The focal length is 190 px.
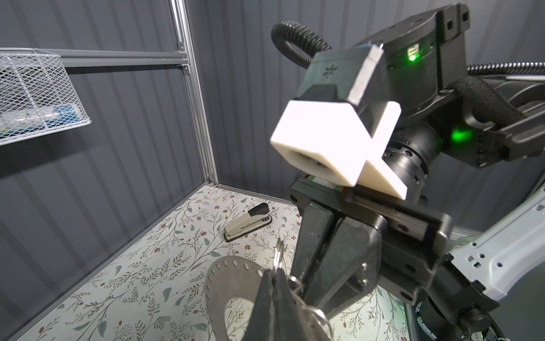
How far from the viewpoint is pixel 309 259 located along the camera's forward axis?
0.118 m

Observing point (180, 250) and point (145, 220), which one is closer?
point (180, 250)

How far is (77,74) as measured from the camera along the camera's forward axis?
422 millimetres

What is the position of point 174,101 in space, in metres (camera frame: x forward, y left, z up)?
(0.661, 0.338, 0.225)

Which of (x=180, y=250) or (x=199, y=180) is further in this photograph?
(x=199, y=180)

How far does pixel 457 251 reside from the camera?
30.7 centimetres

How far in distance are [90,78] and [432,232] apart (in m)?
0.655

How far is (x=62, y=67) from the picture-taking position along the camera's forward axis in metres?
0.335

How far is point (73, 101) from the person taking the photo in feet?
1.123

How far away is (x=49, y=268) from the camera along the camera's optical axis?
0.432 meters

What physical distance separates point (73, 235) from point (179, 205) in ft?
0.917

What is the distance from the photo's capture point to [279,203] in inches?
27.59

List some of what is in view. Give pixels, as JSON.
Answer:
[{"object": "keyring", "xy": [227, 283]}]

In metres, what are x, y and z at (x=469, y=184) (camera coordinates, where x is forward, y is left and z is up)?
(0.524, -0.541, -0.035)

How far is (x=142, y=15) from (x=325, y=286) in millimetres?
725

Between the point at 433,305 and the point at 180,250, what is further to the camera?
the point at 180,250

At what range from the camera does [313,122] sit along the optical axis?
71 millimetres

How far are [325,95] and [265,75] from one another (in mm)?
589
